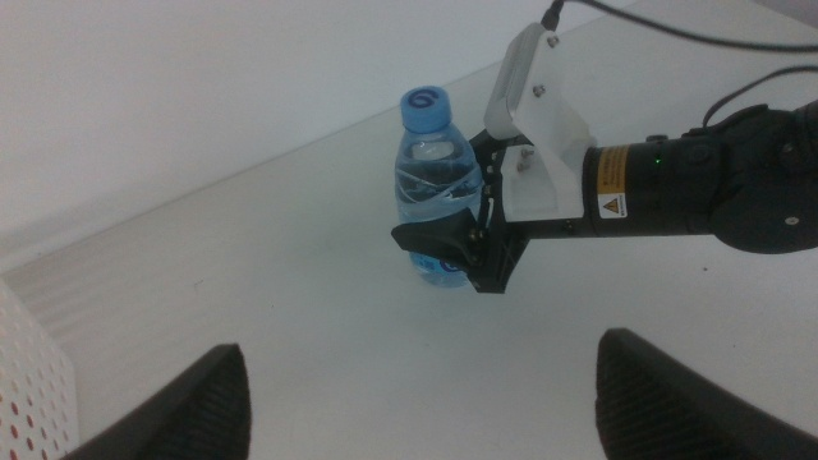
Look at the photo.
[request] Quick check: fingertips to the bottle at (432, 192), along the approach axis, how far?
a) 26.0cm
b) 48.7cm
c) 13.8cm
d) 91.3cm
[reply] a
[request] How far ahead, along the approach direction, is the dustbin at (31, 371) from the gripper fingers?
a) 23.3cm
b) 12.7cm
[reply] a
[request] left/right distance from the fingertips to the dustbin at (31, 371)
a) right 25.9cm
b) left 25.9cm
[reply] b
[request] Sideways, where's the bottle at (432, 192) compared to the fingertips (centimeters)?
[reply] right 1.2cm
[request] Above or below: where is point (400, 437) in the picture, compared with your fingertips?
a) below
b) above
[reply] a
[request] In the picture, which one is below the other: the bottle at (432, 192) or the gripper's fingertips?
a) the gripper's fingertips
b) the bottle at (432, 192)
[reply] a
